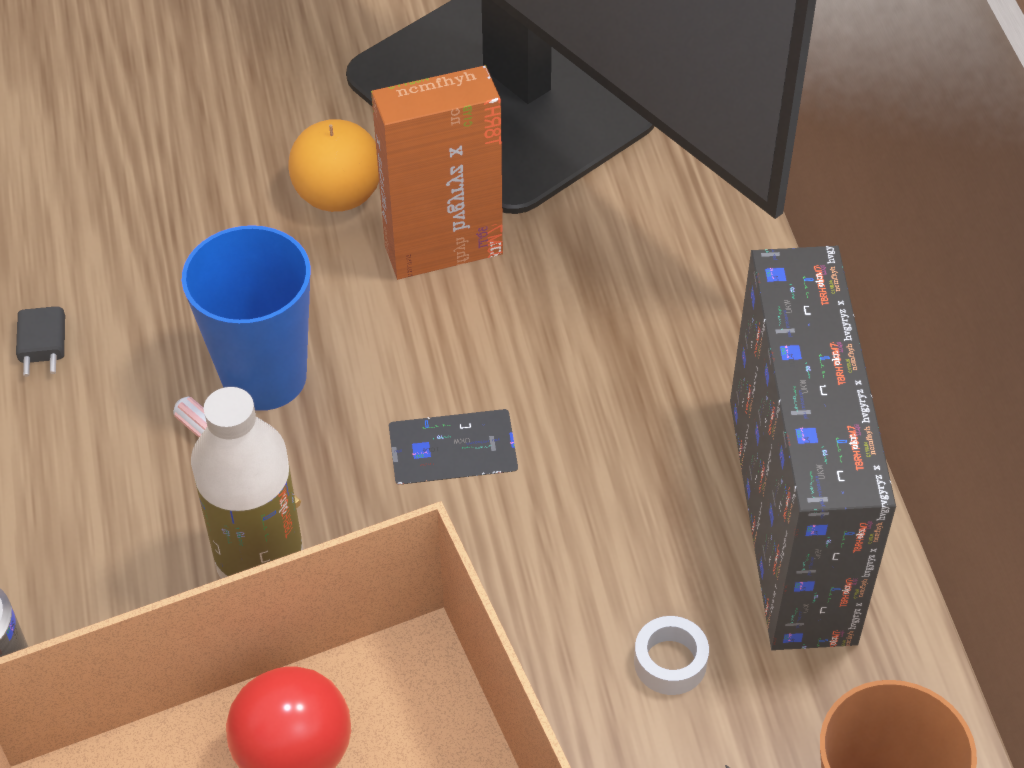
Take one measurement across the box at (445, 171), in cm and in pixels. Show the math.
True size ≈ 8.8 cm
Opposite edges: (379, 177), (501, 167)
Size in the image = √((501 − 379)² + (177 − 167)²) = 122 px
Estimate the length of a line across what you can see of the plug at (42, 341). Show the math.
True size ≈ 3.5 cm
Opposite edges: (16, 341), (64, 341)
Size in the image = 64 − 16 = 48 px
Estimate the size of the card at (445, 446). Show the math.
True size ≈ 8.5 cm
Opposite edges: (392, 453), (513, 439)
Size in the image = √((513 − 392)² + (453 − 439)²) = 122 px
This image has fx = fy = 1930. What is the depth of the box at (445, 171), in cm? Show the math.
Distance from the camera = focal length × true size / size in the image = 1930 × 8.8 / 122 = 139.2 cm
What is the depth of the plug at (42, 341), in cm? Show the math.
Distance from the camera = focal length × true size / size in the image = 1930 × 3.5 / 48 = 140.7 cm
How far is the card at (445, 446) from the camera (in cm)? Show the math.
Distance from the camera = focal length × true size / size in the image = 1930 × 8.5 / 122 = 134.5 cm
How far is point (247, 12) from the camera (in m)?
1.627
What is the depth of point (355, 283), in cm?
144.4
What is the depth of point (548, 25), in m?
1.434
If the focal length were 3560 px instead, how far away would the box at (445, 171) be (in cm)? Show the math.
Distance from the camera = focal length × true size / size in the image = 3560 × 8.8 / 122 = 256.8 cm
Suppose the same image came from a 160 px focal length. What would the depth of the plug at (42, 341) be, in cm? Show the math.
Distance from the camera = focal length × true size / size in the image = 160 × 3.5 / 48 = 11.7 cm
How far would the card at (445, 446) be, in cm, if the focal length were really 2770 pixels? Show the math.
Distance from the camera = focal length × true size / size in the image = 2770 × 8.5 / 122 = 193.0 cm
